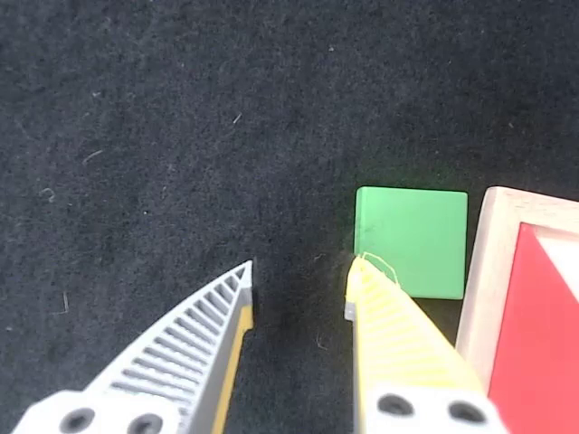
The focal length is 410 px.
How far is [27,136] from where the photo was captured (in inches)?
5.39

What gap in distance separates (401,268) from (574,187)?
0.224 ft

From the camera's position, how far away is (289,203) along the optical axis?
138mm

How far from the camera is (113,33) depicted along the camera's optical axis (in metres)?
0.139

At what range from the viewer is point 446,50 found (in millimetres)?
141

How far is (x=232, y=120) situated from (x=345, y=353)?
0.284 feet

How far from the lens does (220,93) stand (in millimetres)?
139

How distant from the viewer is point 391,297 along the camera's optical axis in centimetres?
10.8

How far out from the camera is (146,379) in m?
0.083

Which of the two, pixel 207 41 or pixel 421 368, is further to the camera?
pixel 207 41

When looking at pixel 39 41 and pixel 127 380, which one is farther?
pixel 39 41

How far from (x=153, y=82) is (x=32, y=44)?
4.3cm

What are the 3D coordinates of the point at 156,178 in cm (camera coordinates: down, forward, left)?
(-1.1, 13.7, 4.1)

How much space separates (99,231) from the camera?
0.136m

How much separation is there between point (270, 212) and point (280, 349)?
4.5 centimetres

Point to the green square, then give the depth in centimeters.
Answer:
[412,239], 13.1 centimeters

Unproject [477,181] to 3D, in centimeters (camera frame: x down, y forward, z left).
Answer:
(-1.0, 14.0, -6.7)

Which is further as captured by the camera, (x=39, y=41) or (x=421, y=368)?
(x=39, y=41)
